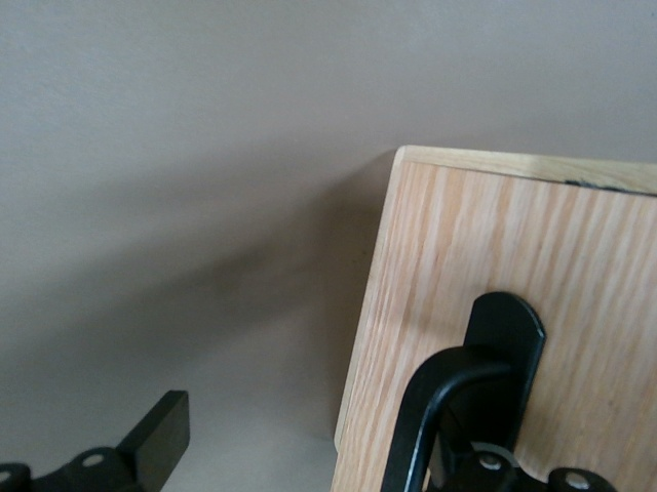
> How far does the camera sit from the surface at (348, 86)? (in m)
That's 0.331 m.
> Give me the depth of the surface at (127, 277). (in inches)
The depth is 11.9 in.
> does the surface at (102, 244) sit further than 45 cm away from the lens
no
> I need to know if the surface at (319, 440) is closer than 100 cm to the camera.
yes
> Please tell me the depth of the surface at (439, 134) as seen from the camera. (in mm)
It's about 386 mm away.
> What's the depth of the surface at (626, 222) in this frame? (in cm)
Looks like 12.1 cm.
